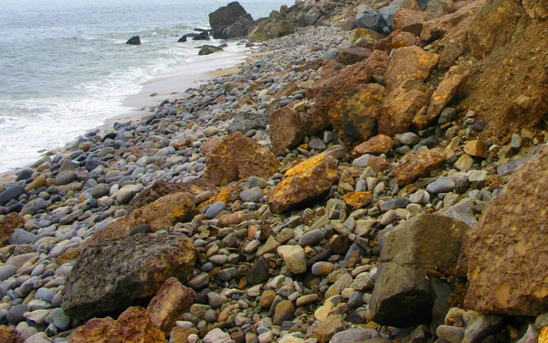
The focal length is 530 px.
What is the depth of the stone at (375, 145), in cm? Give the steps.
Endpoints: (353, 148), (393, 146)
Actual span ≈ 35.4 cm
Span in pixels = √((393 − 353)² + (148 − 146)²) = 40 px
Depth = focal length × actual span / span in pixels = 530 × 35.4 / 40 = 469.1 cm
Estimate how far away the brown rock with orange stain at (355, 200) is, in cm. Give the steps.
Endpoints: (342, 199), (373, 197)
Actual span ≈ 21.9 cm
Span in pixels = √((373 − 342)² + (199 − 197)²) = 31 px
Depth = focal length × actual span / span in pixels = 530 × 21.9 / 31 = 374.4 cm
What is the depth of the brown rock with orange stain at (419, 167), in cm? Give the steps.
Endpoints: (394, 177), (443, 153)
Actual span ≈ 40.4 cm
Span in pixels = √((443 − 394)² + (177 − 153)²) = 55 px
Depth = focal length × actual span / span in pixels = 530 × 40.4 / 55 = 389.3 cm
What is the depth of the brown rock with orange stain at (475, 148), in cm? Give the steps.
Endpoints: (463, 148), (487, 148)
Actual span ≈ 17.6 cm
Span in pixels = 487 − 463 = 24 px
Depth = focal length × actual span / span in pixels = 530 × 17.6 / 24 = 388.7 cm
